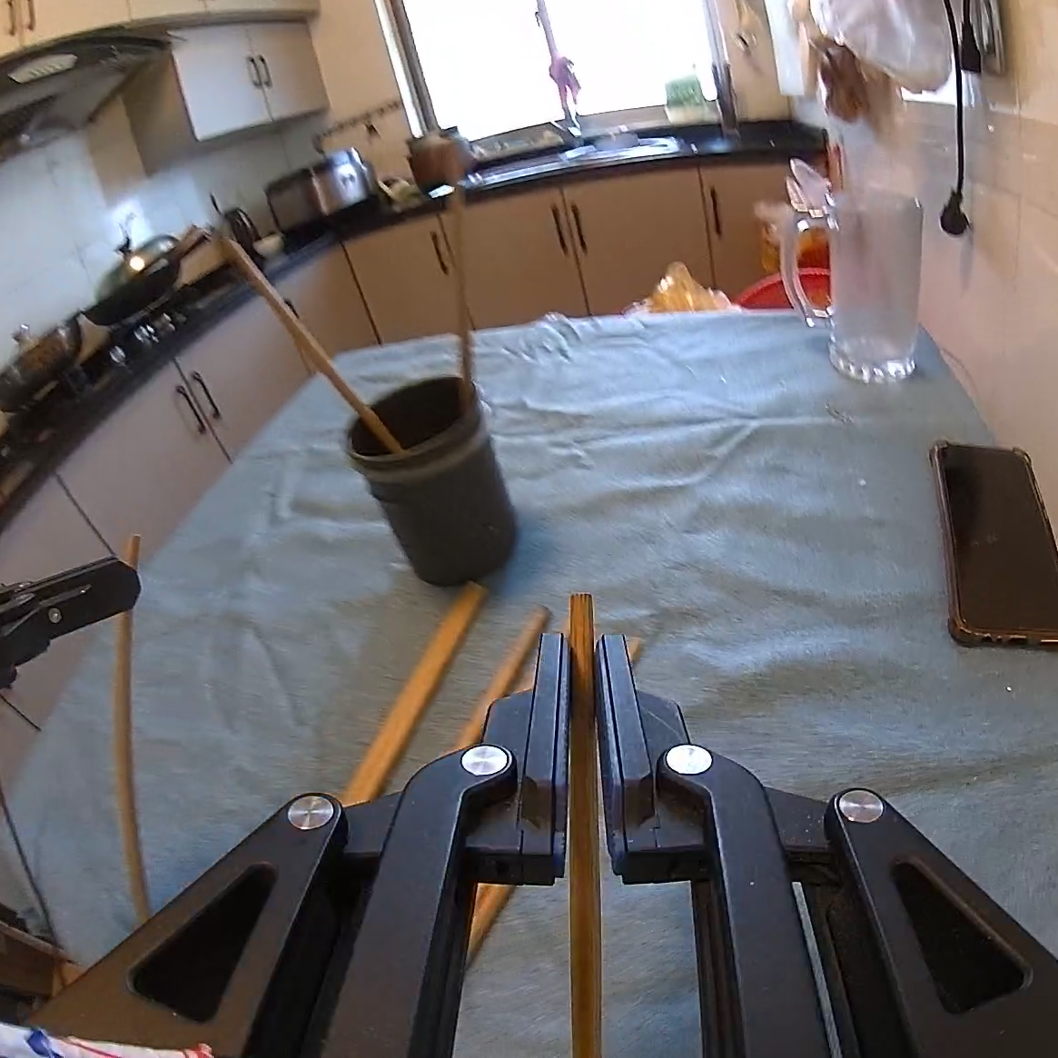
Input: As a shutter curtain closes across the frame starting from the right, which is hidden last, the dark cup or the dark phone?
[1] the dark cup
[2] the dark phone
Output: [1]
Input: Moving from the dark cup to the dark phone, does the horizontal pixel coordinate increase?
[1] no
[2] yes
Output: [2]
